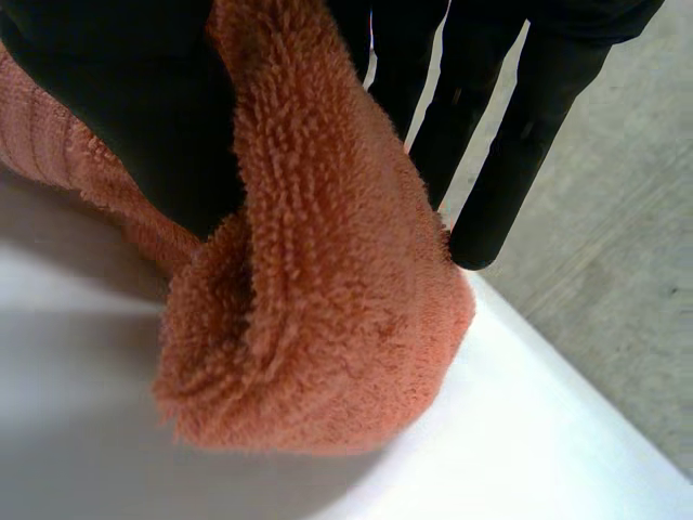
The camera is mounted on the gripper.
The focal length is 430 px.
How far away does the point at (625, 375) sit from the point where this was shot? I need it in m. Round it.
0.53 m

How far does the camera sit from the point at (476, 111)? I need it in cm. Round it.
13 cm

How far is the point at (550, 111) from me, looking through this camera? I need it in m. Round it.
0.11 m

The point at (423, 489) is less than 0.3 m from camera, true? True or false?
true

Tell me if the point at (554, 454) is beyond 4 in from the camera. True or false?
true

